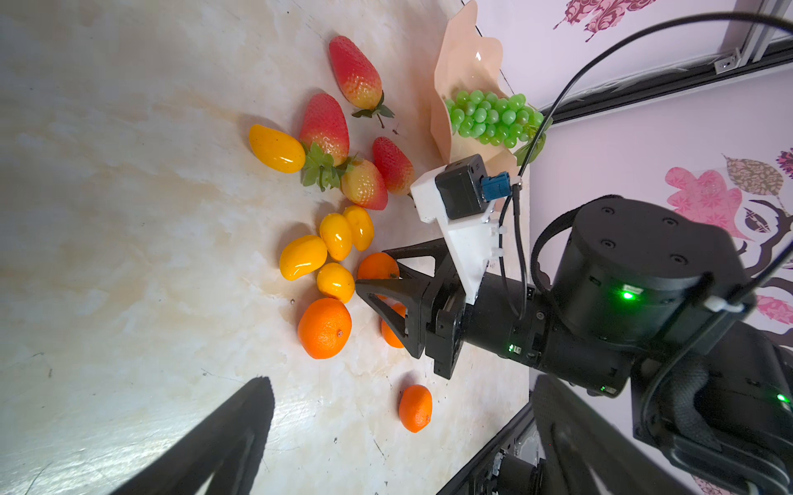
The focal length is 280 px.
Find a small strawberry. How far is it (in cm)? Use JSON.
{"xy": [356, 74], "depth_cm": 23.8}
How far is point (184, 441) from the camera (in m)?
0.068
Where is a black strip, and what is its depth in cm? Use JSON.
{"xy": [662, 85], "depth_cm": 68.2}
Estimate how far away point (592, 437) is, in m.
0.066
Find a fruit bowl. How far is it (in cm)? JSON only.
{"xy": [472, 55], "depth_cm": 40.6}
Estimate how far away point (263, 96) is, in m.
0.200
